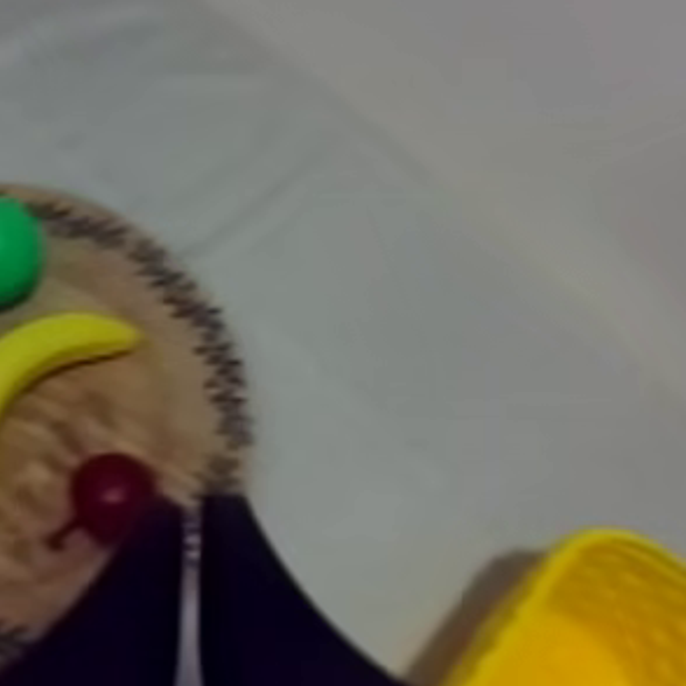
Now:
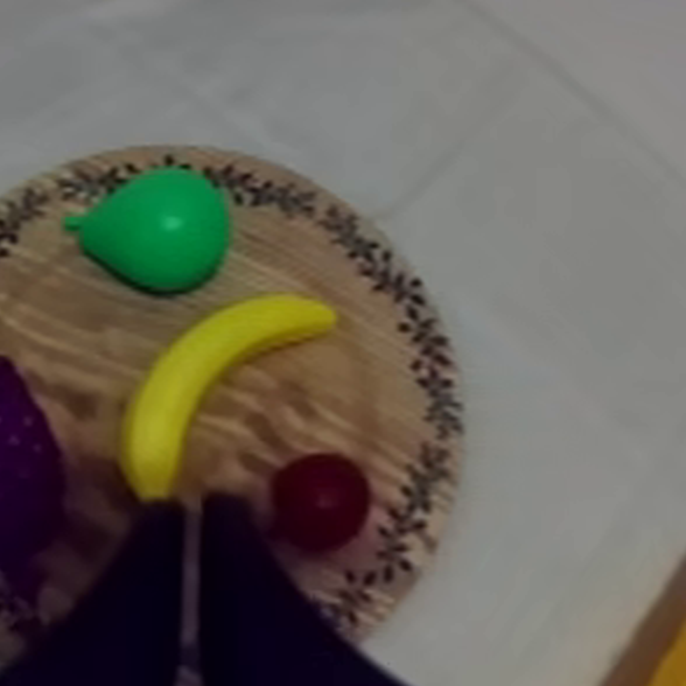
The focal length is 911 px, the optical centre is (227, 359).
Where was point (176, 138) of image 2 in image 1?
[8, 177]
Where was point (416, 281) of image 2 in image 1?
[215, 309]
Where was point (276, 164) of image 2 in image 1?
[94, 202]
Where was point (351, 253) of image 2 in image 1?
[156, 282]
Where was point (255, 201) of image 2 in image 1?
[72, 234]
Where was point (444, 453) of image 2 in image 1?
[234, 463]
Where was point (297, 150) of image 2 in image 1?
[117, 191]
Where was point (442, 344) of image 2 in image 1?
[236, 366]
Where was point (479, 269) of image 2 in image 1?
[280, 302]
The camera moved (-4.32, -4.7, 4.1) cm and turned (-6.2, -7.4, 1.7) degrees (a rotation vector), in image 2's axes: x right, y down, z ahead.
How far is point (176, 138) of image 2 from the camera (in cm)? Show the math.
Match in image 1: (8, 177)
Lens distortion: too large to triangulate
Estimated depth ≈ 53.2 cm
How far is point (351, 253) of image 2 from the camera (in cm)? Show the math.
Match in image 1: (156, 282)
Lens distortion: small
With the camera's turn undone = (156, 282) rotated by (6.2, 7.4, -1.7) degrees = (270, 182)
Disparity in x = 270 - 351 = -81 px
Pixels from centre = 270 - 227 = 43 px
Depth = (focal length · move right - pixels from centre · move ahead) / disparity = (911 · (-4.32) - 43 · 4.1) / (-81) = (-3935.52 - 176.3) / (-81) = -4111.82 / (-81) = 50.8 cm
